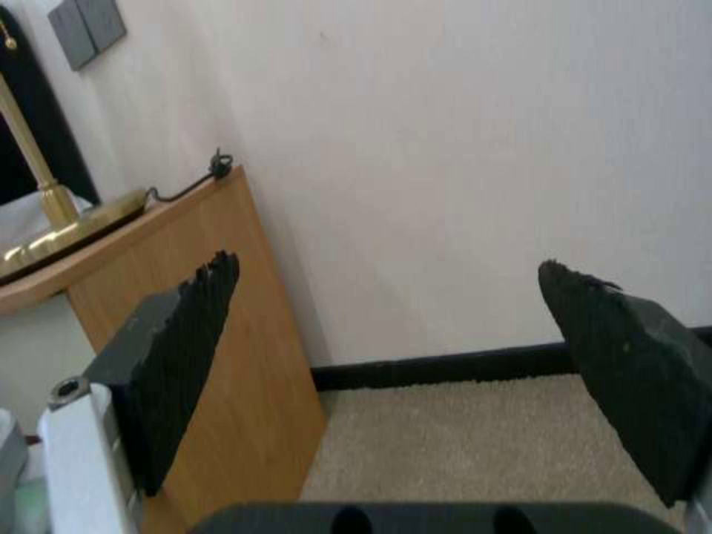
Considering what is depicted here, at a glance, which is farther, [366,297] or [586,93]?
[366,297]

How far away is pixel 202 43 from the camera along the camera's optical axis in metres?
0.644

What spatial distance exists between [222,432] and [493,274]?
47.7 centimetres

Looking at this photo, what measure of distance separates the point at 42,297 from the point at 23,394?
7.64 inches

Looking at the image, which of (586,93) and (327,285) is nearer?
(586,93)

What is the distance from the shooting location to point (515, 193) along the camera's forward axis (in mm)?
566

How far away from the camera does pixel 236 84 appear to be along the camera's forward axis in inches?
25.69

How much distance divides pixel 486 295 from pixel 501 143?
205 millimetres

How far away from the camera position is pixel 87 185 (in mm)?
859

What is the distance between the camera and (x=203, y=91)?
680 mm

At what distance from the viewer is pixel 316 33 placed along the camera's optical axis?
575 millimetres

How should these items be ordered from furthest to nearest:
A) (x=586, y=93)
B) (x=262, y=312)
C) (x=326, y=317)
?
1. (x=326, y=317)
2. (x=262, y=312)
3. (x=586, y=93)

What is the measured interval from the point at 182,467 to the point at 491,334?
1.736ft

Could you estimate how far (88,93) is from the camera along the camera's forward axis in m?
0.774

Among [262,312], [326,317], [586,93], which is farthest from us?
[326,317]

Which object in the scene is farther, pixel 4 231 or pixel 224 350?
pixel 4 231

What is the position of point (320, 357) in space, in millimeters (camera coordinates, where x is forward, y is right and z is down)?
(833, -86, 155)

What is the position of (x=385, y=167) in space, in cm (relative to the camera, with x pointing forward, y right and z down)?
(61.9, 4.8, -12.9)

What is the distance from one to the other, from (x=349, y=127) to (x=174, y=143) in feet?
1.286

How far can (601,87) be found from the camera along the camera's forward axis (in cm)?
48.0

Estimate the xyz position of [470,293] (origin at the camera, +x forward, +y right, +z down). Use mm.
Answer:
(655, 205, 35)

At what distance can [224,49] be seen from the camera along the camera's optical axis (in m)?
0.634

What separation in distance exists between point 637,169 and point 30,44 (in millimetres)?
1162
